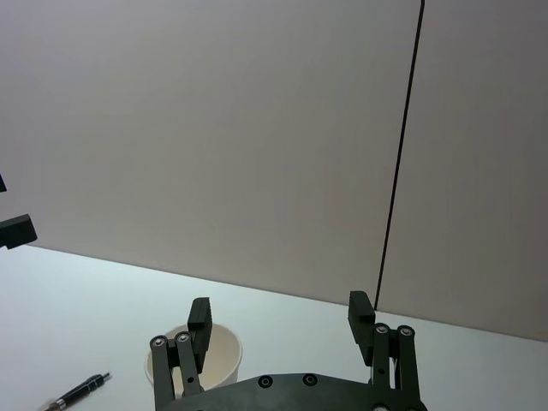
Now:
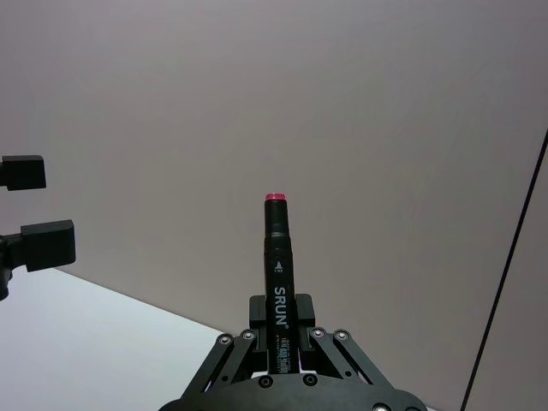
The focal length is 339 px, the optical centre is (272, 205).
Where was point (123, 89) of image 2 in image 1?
[57, 79]
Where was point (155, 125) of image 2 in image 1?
[94, 110]
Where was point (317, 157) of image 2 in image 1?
[236, 123]
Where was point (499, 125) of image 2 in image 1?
[372, 80]
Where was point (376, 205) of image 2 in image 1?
[289, 158]
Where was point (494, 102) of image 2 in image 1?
[366, 61]
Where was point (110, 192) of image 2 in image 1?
[68, 174]
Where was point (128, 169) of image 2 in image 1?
[79, 153]
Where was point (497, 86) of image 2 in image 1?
[366, 47]
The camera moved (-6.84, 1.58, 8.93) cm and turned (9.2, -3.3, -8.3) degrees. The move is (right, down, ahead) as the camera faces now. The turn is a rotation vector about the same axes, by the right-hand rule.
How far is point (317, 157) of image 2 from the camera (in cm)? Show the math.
Match in image 1: (236, 123)
Lens distortion: small
Without the rotation = (236, 123) rotated by (-9.2, 3.3, 8.3) degrees = (264, 176)
Parallax in x = 264 − 317 = -53 px
Pixels from centre = 264 − 272 = -8 px
Depth = (focal length × move right − pixels from centre × move ahead) ÷ parallax = (339 × (-6.84) − (-8) × 8.93) ÷ (-53) = (-2318.76 − (-71.44)) ÷ (-53) = -2247.32 ÷ (-53) = 42.4 cm
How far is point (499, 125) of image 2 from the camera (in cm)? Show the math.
Match in image 1: (372, 80)
Lens distortion: small
Without the rotation = (372, 80) rotated by (-9.2, 3.3, 8.3) degrees = (402, 153)
Parallax in x = 402 − 499 = -97 px
Pixels from centre = 402 − 272 = 130 px
Depth = (focal length × move right − pixels from centre × move ahead) ÷ parallax = (339 × (-6.84) − 130 × 8.93) ÷ (-97) = (-2318.76 − 1160.9) ÷ (-97) = -3479.66 ÷ (-97) = 35.9 cm
